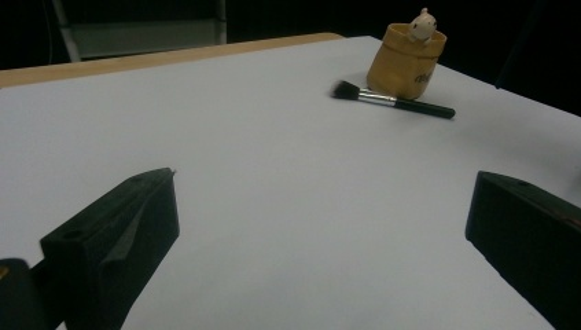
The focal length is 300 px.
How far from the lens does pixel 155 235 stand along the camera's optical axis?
76 millimetres

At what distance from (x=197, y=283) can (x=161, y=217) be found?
0.10 m

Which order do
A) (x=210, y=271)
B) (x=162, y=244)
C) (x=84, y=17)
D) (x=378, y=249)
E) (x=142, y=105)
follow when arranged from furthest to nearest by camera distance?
(x=84, y=17)
(x=142, y=105)
(x=378, y=249)
(x=210, y=271)
(x=162, y=244)

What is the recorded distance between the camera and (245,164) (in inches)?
9.90

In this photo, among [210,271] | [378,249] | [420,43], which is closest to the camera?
[210,271]

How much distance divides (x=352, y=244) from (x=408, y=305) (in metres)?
0.05

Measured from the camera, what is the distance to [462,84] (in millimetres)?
471

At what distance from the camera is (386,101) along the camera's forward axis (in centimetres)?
36.6

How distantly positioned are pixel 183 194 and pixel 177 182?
15mm

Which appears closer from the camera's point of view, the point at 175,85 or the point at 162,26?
the point at 175,85

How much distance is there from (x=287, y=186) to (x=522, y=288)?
0.574 feet

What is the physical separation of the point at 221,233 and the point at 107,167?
110 millimetres

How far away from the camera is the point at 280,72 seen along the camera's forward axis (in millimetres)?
417

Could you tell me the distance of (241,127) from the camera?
0.29m

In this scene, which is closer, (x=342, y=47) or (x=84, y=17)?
(x=342, y=47)

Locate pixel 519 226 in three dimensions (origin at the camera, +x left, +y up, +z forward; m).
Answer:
(-0.057, -0.015, 0.074)

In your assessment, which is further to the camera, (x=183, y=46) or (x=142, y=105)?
(x=183, y=46)

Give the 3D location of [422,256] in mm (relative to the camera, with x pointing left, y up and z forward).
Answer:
(-89, -62, 200)

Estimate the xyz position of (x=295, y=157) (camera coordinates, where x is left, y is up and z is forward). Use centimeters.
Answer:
(-0.5, 0.7, 26.7)

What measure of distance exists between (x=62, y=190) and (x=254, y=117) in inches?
6.90

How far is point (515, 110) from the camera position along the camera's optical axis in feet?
1.36

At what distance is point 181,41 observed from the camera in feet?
5.47

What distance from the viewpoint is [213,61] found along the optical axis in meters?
0.42
